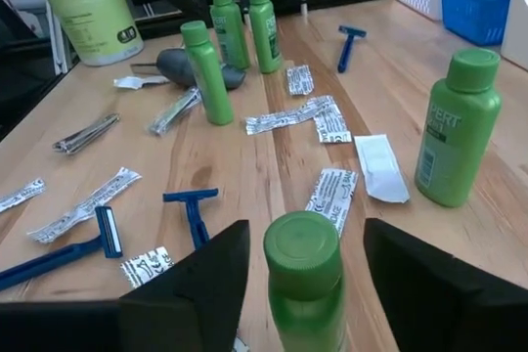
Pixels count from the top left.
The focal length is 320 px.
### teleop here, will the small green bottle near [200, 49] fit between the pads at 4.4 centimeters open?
Yep.

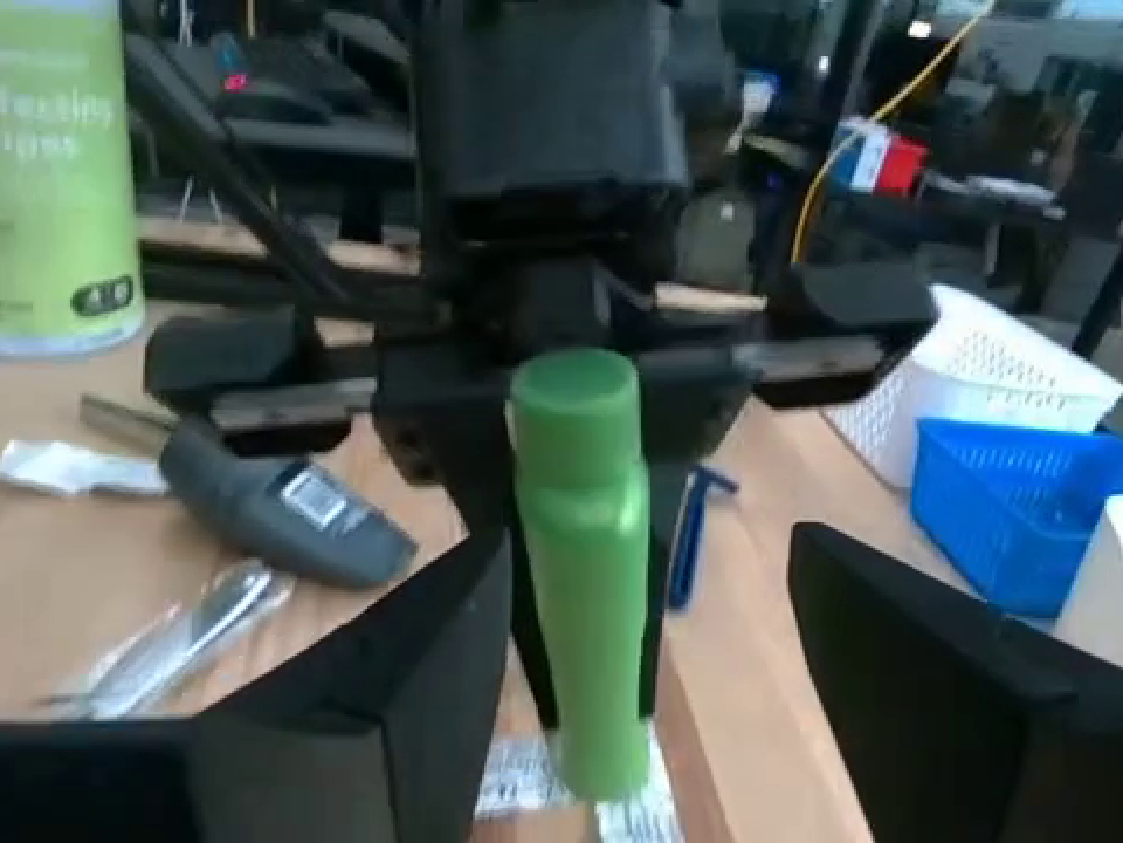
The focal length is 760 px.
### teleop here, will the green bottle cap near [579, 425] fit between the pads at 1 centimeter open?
Nope.

